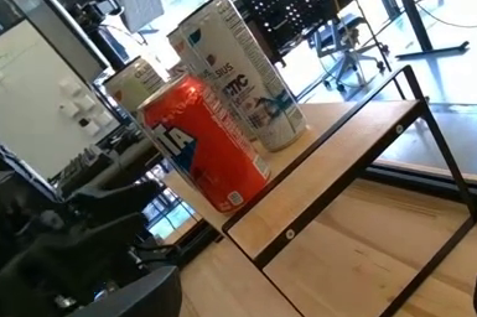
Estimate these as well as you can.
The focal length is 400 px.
Q1. Determine if the red can is positioned left of the end effector. True or false?
A1. true

Q2. Along the approach axis only, how far from the fingertips to the red can? Use millimeters.
A2. about 241 millimeters

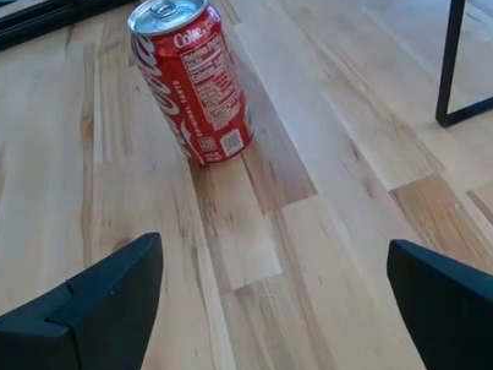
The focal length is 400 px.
Q3. Determine if the red can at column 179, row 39 is positioned left of the end effector. True or false?
A3. true

Q4. Along the approach axis only, how far from the fingertips to the red can? Use millimeters.
A4. about 168 millimeters

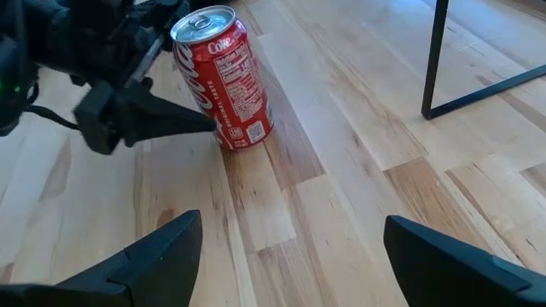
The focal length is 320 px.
Q5. Determine if the red can is positioned left of the end effector. True or false?
A5. true

Q6. Along the approach axis only, how far from the fingertips to the red can? Use millimeters.
A6. about 170 millimeters

